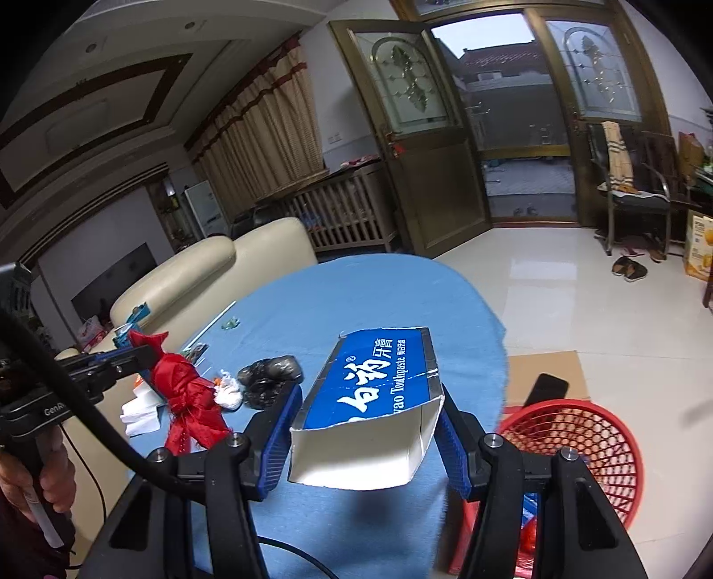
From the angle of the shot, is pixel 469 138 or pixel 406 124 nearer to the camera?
pixel 406 124

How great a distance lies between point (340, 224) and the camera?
2.343 meters

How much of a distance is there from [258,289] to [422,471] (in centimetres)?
83.3

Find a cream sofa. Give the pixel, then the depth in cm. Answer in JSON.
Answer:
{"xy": [191, 276], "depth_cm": 77.4}

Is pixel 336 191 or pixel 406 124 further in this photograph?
pixel 336 191

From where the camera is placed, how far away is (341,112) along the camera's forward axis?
224.9 centimetres

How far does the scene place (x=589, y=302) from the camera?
109.0cm

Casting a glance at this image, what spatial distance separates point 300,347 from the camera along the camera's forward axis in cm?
52.3

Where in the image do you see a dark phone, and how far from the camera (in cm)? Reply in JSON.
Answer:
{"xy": [545, 388], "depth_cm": 41.6}

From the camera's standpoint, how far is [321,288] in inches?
28.86

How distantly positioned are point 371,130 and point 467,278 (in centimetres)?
120.8

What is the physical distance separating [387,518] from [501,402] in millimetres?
184

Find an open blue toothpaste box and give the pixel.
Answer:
(383, 370)

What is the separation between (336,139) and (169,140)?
10.539 feet

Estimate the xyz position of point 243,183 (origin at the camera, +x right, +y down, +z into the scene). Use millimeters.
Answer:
(-1722, -1903, 3434)

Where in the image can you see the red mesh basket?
[574,441]

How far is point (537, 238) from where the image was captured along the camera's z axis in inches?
73.08

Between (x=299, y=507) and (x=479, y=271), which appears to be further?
(x=479, y=271)

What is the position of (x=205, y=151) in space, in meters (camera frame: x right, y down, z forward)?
(-2.542, -2.649, 3.373)

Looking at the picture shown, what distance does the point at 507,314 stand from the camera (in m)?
1.282

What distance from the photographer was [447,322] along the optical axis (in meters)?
0.435
